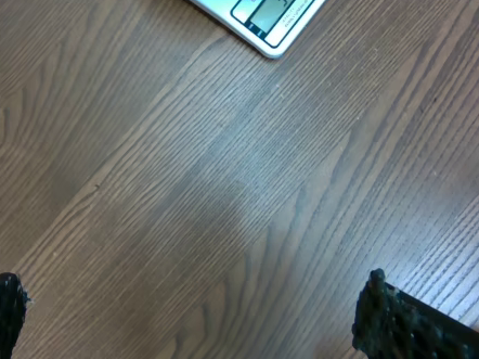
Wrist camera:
**Question:** Find: distance between gripper tips and the white scale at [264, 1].
**Answer:** approx. 30.7cm

